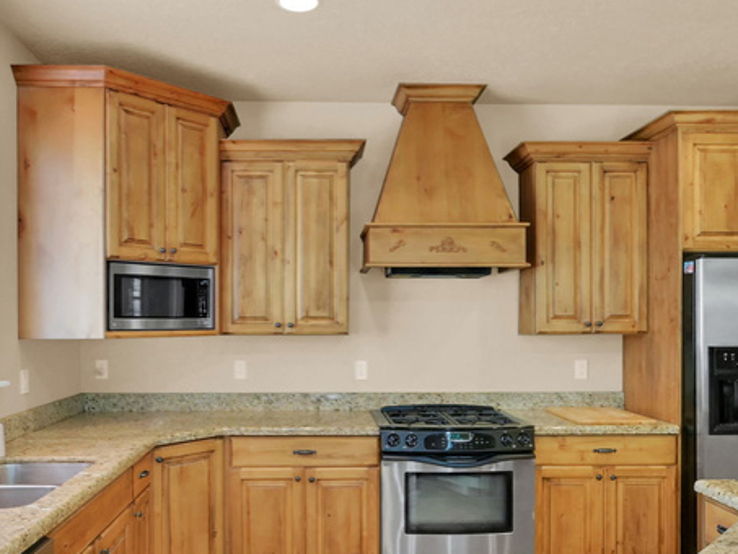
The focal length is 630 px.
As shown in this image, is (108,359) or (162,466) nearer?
(162,466)

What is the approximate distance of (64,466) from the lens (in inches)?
88.5

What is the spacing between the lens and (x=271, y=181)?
3.51 meters

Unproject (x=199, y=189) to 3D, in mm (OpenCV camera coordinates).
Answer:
(-906, -439, 3332)

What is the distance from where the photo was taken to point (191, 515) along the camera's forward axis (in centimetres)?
294

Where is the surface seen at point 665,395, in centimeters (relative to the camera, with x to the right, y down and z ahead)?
(157, 66, 347)

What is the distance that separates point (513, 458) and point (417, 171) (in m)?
1.59

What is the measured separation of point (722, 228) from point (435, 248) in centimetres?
149

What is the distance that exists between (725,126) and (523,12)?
142 cm

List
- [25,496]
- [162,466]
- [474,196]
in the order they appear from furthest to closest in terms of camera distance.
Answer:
[474,196] > [162,466] > [25,496]

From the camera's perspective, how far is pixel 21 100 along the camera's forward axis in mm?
2917

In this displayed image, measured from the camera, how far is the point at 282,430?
312cm

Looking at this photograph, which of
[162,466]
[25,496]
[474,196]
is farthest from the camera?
[474,196]

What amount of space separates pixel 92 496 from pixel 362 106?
2.78m

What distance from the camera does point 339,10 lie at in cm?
278

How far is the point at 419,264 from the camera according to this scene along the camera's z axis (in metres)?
3.39

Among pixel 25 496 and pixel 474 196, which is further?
pixel 474 196

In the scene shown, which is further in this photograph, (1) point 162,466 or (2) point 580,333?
(2) point 580,333

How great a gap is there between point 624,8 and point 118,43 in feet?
7.39

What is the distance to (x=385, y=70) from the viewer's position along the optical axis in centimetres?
344

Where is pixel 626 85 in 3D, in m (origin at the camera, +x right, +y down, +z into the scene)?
(1.41, -1.03, 3.78)

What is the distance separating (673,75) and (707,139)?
0.40 meters

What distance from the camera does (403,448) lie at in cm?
312
